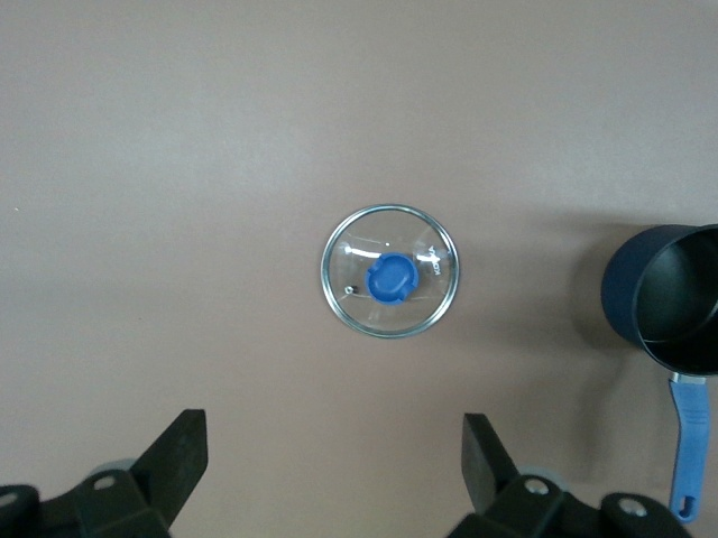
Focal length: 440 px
What's the actual width across the blue knob @ (393, 277)?
=> roughly 2.5 inches
How far does the camera sit from the blue knob @ (393, 277)?
=> roughly 19.7 inches
